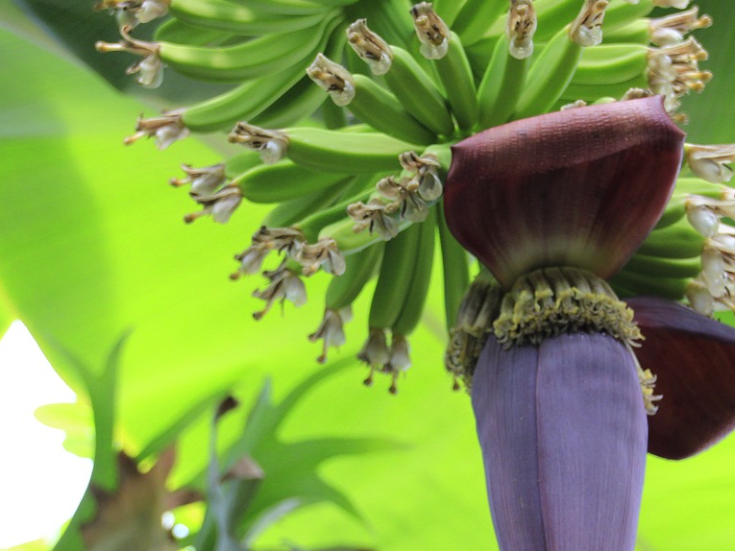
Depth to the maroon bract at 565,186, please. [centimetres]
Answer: 58 centimeters
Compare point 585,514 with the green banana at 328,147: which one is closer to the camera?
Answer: point 585,514
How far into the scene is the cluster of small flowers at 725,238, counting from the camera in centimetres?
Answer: 65 centimeters
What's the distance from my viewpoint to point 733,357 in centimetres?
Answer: 63 centimeters
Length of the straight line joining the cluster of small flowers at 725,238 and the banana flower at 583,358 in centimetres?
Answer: 12 centimeters
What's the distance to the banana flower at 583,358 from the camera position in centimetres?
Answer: 58 centimeters
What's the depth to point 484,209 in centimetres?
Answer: 59 centimeters
